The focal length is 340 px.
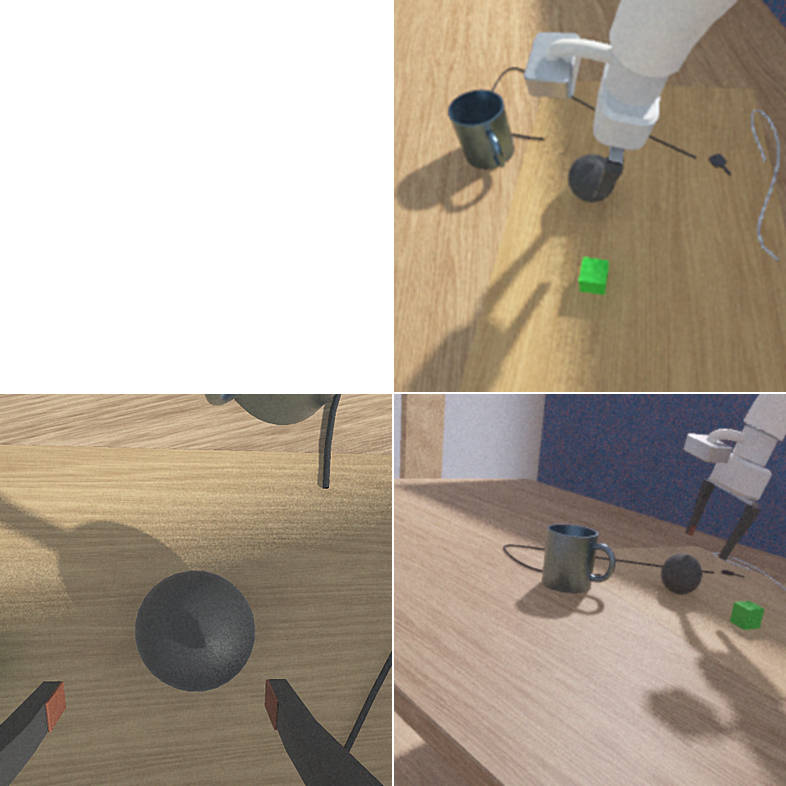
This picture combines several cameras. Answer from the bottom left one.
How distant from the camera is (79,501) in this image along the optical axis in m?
0.21

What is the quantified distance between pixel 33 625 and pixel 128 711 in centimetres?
8.0

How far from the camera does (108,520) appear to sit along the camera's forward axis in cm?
21.5

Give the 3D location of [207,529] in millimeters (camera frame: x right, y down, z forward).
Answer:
(8, -40, 227)

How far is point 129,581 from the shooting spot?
21.8 cm

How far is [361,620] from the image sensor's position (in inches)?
9.80

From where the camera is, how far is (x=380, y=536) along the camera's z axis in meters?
0.25

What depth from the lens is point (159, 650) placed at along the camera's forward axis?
164 mm

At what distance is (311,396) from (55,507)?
0.17m

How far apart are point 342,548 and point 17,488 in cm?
21.8

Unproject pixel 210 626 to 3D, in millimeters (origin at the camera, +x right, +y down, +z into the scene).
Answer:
(7, 17, 160)

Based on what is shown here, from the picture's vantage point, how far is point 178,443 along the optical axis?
0.730 feet

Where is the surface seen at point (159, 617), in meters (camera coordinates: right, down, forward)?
(-0.018, 0.013, 0.165)

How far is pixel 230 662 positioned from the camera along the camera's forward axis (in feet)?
0.55

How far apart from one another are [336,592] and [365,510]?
0.06 metres

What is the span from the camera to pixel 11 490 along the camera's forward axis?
0.669 feet
